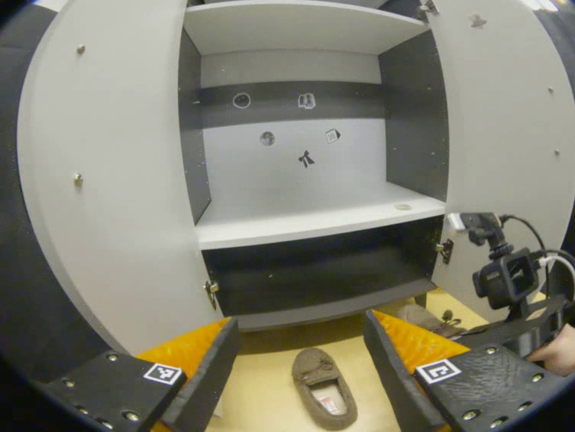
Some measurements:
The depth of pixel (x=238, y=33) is 36.0 cm.
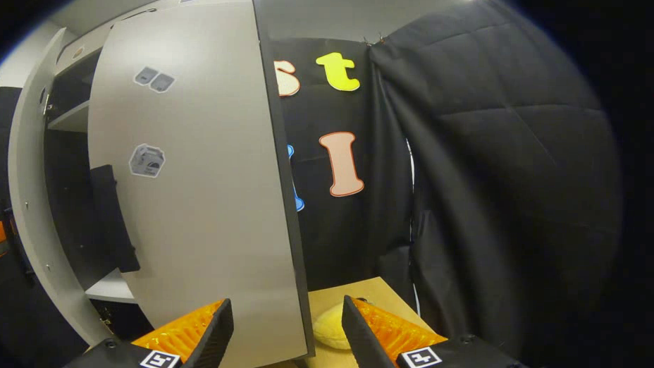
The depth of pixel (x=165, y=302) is 21.5 cm.
